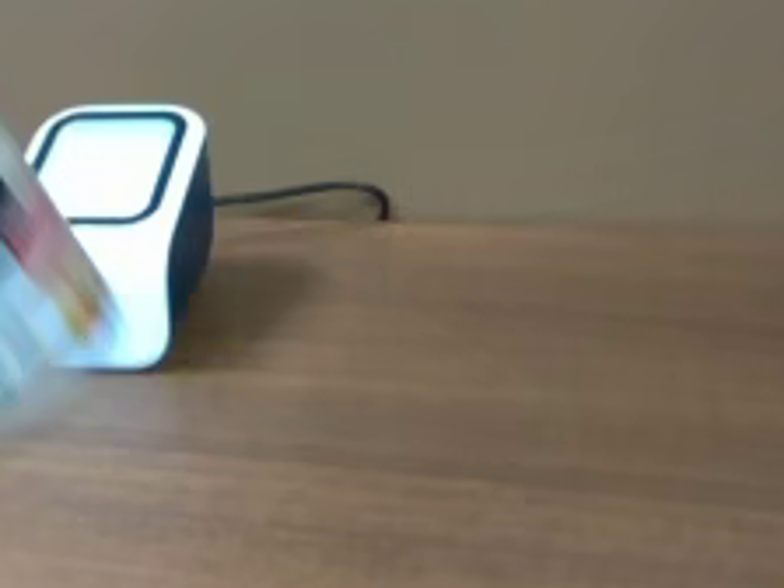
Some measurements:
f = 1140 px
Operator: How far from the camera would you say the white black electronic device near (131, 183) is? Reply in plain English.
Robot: Maybe 533 millimeters.
